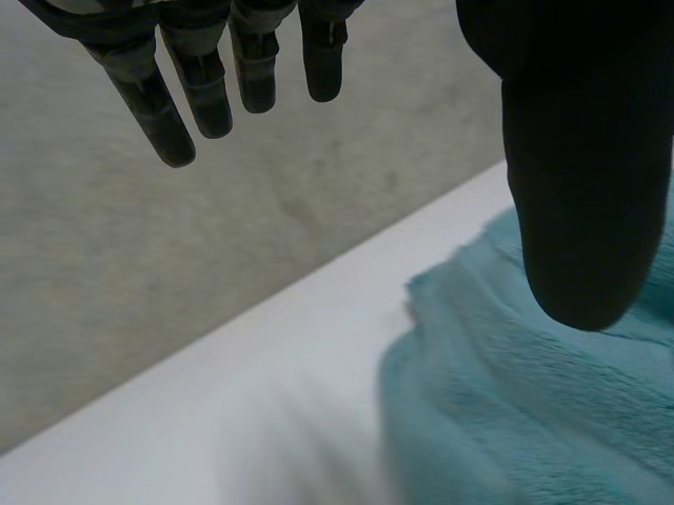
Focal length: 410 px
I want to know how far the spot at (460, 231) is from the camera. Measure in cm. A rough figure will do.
62 centimetres
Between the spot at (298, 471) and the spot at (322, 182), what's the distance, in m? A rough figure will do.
0.45 metres
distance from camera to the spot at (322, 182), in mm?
669 millimetres
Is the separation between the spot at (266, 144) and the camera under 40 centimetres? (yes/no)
no
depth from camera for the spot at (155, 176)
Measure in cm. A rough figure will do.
56 centimetres
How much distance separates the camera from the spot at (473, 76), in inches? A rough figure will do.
30 inches
